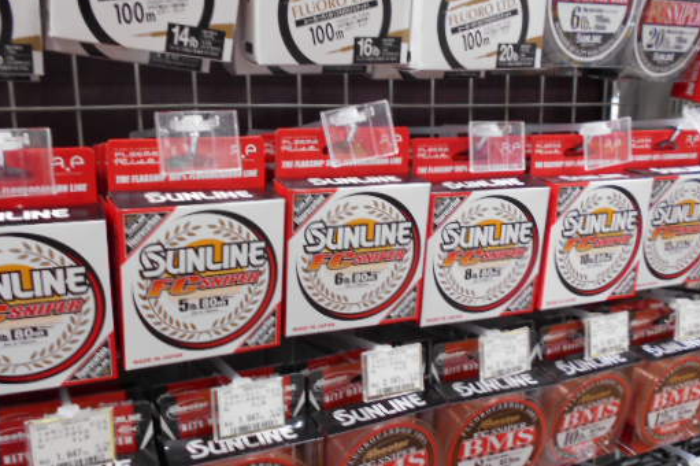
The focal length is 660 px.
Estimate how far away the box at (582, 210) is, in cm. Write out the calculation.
Edges: (576, 132), (576, 306)
True span ≈ 13.7 cm
Span in the image = 306 − 132 = 174 px
Distance = focal length × true span ÷ span in the image = 660 × 13.7 ÷ 174 = 52.0 cm
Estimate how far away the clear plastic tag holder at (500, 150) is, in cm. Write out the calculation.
Edges: (468, 147), (525, 147)
True span ≈ 4.0 cm
Span in the image = 525 − 468 = 57 px
Distance = focal length × true span ÷ span in the image = 660 × 4.0 ÷ 57 = 46.3 cm
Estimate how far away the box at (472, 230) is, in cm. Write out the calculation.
Edges: (466, 135), (466, 322)
True span ≈ 13.5 cm
Span in the image = 322 − 135 = 187 px
Distance = focal length × true span ÷ span in the image = 660 × 13.5 ÷ 187 = 47.6 cm
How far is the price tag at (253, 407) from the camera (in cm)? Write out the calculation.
Edges: (212, 408), (286, 408)
True span ≈ 4.6 cm
Span in the image = 286 − 212 = 74 px
Distance = focal length × true span ÷ span in the image = 660 × 4.6 ÷ 74 = 41.0 cm
